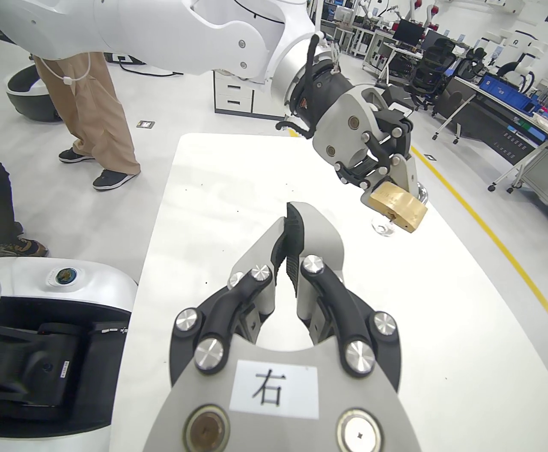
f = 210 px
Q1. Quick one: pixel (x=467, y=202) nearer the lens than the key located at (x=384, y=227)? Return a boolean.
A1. False

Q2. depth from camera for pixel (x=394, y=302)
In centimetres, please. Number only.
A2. 30.3

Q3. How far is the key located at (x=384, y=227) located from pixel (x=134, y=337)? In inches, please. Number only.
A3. 17.6

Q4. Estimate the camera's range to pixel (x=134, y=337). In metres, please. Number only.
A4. 0.236

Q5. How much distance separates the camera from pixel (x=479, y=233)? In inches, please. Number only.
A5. 61.7

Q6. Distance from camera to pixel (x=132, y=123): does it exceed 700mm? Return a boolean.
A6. True

